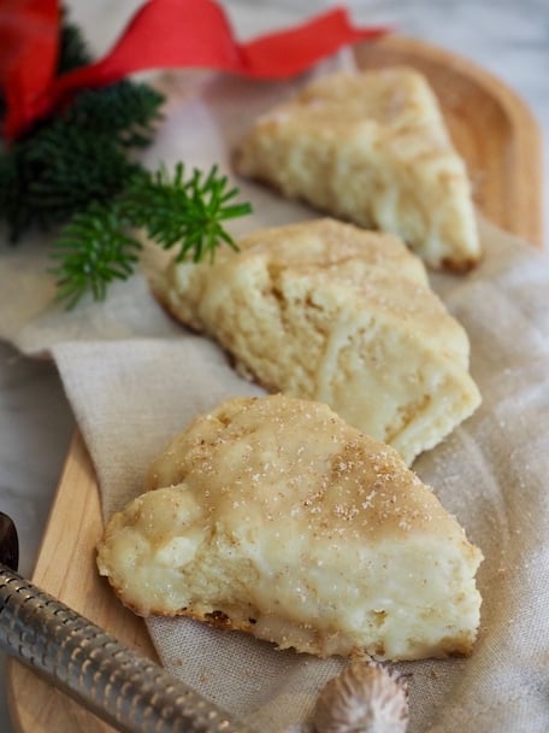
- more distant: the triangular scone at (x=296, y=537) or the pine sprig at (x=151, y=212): the pine sprig
